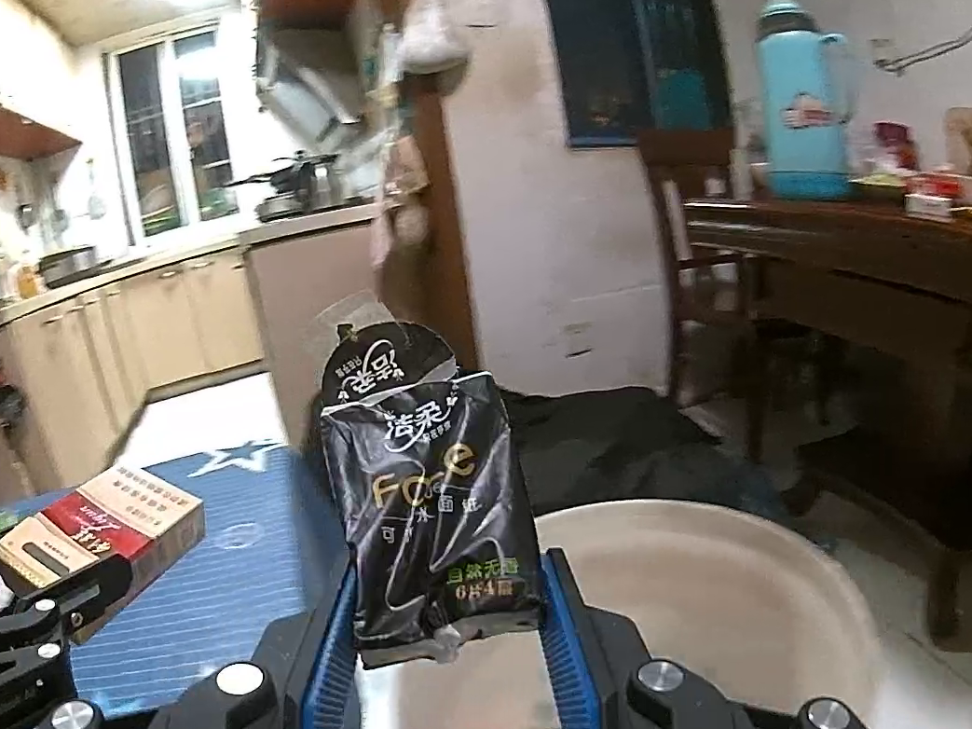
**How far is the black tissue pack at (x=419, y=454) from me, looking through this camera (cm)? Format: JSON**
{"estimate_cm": 12}

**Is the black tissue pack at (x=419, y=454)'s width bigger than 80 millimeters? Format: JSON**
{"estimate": false}

